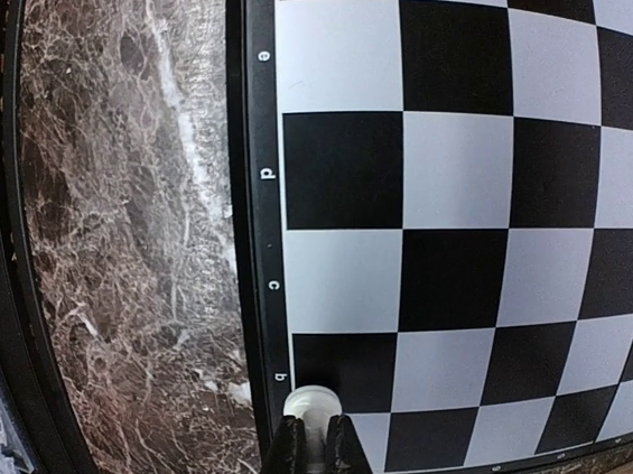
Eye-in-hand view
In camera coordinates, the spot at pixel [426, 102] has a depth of 3.7 in.
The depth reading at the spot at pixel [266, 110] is 3.8 in.
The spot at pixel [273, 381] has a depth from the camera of 4.6 in.
